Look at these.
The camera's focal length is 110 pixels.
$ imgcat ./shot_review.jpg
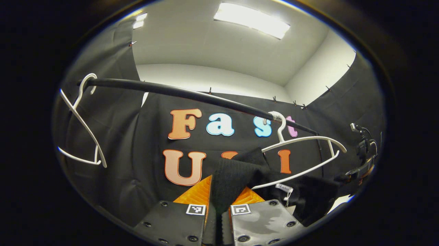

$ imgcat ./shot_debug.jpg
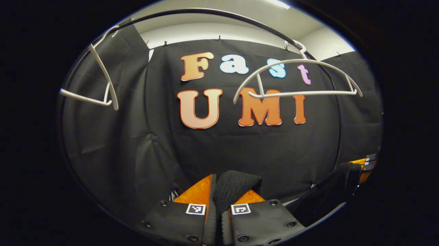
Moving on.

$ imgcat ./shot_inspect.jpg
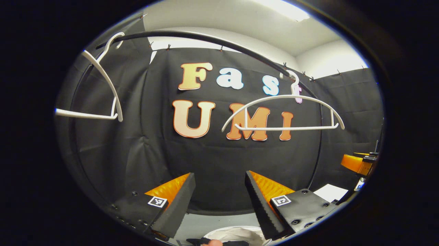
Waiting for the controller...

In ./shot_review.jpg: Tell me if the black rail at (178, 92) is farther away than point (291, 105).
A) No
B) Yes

A)

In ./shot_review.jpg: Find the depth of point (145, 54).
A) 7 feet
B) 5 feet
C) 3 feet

B)

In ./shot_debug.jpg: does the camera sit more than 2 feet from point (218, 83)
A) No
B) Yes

B)

